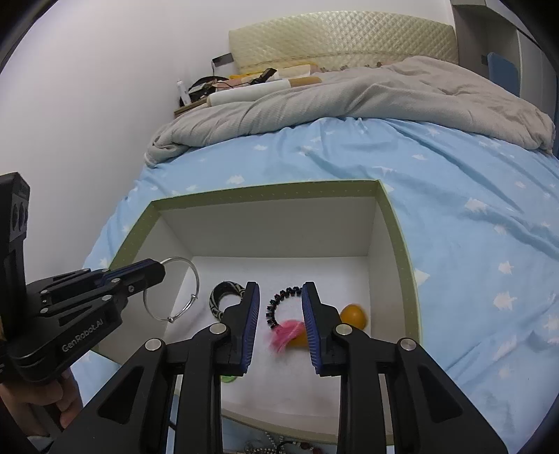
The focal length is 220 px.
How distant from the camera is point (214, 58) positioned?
121.7 cm

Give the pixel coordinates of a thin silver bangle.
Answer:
[190,279]

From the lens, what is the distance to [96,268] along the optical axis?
0.33 m

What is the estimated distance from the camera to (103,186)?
31.15 inches

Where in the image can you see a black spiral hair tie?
(276, 302)

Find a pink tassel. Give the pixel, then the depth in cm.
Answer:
[285,334], 18.0 cm

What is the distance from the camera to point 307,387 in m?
0.15

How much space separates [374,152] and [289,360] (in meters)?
0.36

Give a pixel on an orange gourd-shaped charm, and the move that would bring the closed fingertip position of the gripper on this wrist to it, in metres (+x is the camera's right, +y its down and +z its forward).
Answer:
(355, 314), offset (0.067, 0.035, 0.041)

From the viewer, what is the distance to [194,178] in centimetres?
44.3

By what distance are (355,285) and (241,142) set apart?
0.45 m

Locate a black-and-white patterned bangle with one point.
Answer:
(224, 292)

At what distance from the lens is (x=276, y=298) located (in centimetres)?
21.7

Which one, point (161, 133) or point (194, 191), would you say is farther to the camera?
point (161, 133)

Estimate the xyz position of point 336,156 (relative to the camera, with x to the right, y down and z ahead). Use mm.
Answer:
(107, -138, 360)

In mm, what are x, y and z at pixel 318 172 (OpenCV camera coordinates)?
(69, -102, 347)

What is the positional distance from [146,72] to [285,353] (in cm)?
161.2

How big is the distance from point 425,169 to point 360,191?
239 millimetres

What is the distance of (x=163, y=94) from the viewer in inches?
43.33

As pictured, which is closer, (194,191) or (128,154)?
(194,191)

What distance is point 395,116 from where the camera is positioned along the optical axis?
430 millimetres

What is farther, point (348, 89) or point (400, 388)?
point (348, 89)
